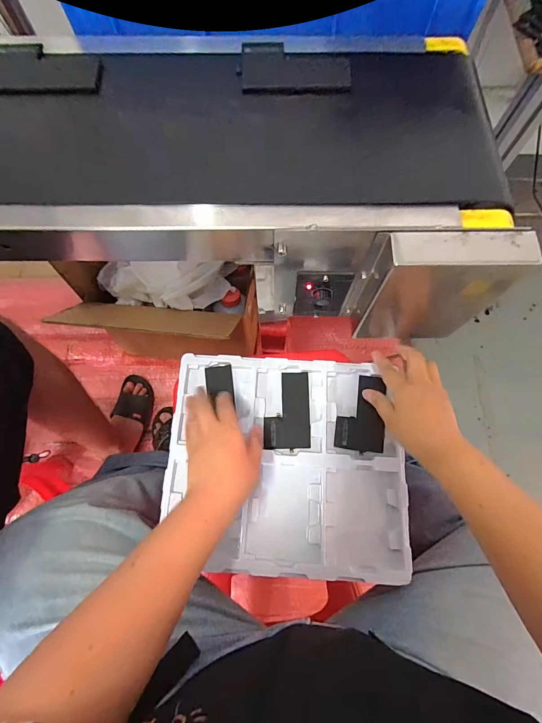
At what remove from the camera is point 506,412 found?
1021 millimetres

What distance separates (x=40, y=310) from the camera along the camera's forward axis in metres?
1.11

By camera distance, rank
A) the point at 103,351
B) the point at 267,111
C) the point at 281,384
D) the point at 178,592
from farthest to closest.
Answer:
1. the point at 103,351
2. the point at 281,384
3. the point at 267,111
4. the point at 178,592

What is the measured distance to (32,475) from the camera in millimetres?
815

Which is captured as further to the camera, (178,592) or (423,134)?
(423,134)

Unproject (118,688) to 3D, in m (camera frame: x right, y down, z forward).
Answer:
(-0.103, 0.220, 0.233)

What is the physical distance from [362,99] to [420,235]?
0.17m

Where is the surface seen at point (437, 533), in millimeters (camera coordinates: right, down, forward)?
(262, 270, 544)

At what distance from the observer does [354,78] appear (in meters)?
0.34

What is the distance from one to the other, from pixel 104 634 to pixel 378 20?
28.24 inches

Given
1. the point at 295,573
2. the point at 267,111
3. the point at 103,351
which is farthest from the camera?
the point at 103,351

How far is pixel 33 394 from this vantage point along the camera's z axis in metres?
0.67

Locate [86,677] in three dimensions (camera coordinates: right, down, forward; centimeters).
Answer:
(-11.7, 20.0, 21.9)

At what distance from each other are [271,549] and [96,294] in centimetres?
66.6

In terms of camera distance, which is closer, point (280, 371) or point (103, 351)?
point (280, 371)

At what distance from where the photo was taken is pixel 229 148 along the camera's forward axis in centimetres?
36.3

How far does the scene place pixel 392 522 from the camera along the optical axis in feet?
1.47

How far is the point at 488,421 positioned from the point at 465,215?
91.6 centimetres

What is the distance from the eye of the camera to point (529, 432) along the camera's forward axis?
1.01 meters

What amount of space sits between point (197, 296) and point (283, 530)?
1.697ft

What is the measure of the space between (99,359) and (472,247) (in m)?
0.96

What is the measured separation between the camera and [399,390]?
15.41 inches

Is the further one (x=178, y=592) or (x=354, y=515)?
(x=354, y=515)
